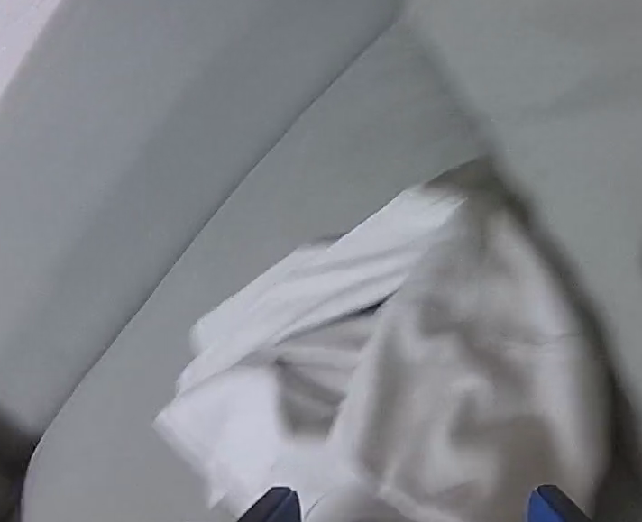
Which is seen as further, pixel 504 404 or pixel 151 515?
pixel 151 515

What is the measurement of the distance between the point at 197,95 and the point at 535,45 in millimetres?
371

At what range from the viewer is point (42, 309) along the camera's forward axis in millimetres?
763

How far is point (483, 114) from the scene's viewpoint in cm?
37.6

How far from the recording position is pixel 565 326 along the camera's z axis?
0.278m

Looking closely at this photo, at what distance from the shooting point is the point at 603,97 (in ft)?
0.845

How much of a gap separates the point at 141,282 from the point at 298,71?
293 millimetres

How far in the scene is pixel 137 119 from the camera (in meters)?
0.626

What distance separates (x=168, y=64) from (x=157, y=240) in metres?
0.188

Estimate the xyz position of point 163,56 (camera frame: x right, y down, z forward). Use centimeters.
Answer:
(-14.9, -19.1, 59.1)

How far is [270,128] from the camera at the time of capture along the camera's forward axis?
612mm

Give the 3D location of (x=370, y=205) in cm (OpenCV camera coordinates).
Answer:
(3.2, -3.8, 44.7)

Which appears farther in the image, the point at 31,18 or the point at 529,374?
the point at 31,18

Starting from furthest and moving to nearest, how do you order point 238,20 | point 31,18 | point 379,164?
point 31,18 > point 238,20 > point 379,164

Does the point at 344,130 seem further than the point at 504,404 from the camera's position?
Yes

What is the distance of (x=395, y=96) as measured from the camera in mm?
477

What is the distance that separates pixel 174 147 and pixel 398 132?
0.266 metres

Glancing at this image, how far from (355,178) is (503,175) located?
0.442 feet

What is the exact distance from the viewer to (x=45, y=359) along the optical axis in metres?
0.805

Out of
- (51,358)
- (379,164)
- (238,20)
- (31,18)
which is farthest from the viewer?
(51,358)

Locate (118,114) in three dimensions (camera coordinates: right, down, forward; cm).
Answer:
(-20.0, -14.6, 62.6)

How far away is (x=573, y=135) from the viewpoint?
0.918 ft

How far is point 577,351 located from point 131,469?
1.465 ft
